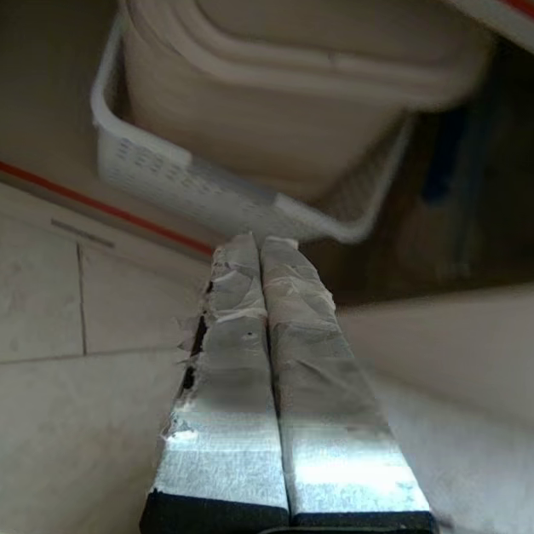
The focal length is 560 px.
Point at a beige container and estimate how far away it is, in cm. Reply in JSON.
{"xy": [281, 64], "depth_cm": 34.1}
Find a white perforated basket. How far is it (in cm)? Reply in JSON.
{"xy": [145, 164], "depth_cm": 48.9}
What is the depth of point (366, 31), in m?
0.344
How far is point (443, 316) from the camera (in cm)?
38.6
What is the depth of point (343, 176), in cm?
51.8
